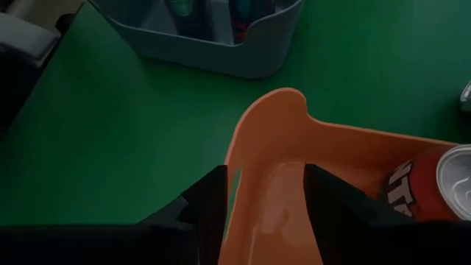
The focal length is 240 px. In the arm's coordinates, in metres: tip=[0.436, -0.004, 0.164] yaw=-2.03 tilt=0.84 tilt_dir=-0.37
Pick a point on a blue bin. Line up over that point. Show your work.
Blue bin: at (220, 51)
Where the gripper would land: (264, 223)
Gap right in the picture ~ -0.041 m
Gap up in the picture ~ 0.180 m
Picture right, in the arm's axes = (cos(yaw), sin(yaw)) = (cos(-2.03), sin(-2.03)) = (-0.443, -0.896)
Picture up, in the arm's axes = (-sin(yaw), cos(yaw)) = (0.896, -0.443)
Move = gap right * picture right + gap up * picture up = -0.041 * (-0.443, -0.896) + 0.180 * (0.896, -0.443) = (0.179, -0.043) m
Target = tip + move = (0.436, -0.004) + (0.179, -0.043) = (0.615, -0.047) m
Length of the move = sqrt(0.179**2 + (-0.043)**2) = 0.184 m
Lined up before moving (within 0.02 m)? 0.184 >= 0.02, so no
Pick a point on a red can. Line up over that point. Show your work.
Red can: at (430, 184)
Where the gripper would land: (264, 223)
Gap right in the picture ~ 0.101 m
Gap up in the picture ~ 0.006 m
Picture right, in the arm's axes = (cos(yaw), sin(yaw)) = (cos(-2.03), sin(-2.03)) = (-0.443, -0.896)
Picture up, in the arm's axes = (-sin(yaw), cos(yaw)) = (0.896, -0.443)
Move = gap right * picture right + gap up * picture up = 0.101 * (-0.443, -0.896) + 0.006 * (0.896, -0.443) = (-0.039, -0.093) m
Target = tip + move = (0.436, -0.004) + (-0.039, -0.093) = (0.397, -0.097) m
Length of the move = sqrt((-0.039)**2 + (-0.093)**2) = 0.101 m
Lined up before moving (within 0.02 m)? 0.101 >= 0.02, so no
